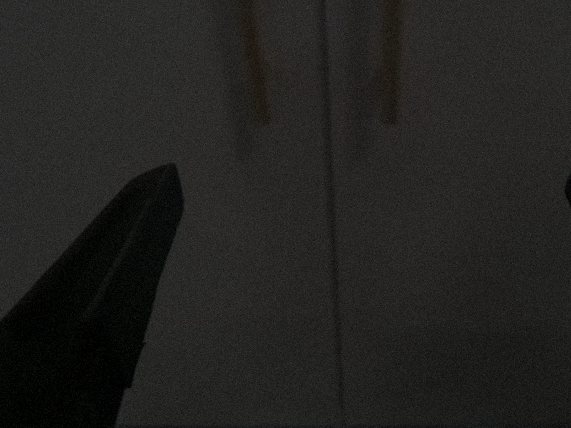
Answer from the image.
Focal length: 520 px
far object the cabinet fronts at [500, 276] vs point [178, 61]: cabinet fronts at [500, 276]
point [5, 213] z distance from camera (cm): 43.2
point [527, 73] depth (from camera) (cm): 31.7
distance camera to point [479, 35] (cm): 30.3
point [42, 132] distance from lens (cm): 37.6
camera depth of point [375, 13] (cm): 30.1
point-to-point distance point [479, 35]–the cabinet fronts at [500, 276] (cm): 23.4
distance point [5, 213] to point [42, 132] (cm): 9.5
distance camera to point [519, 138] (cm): 35.1
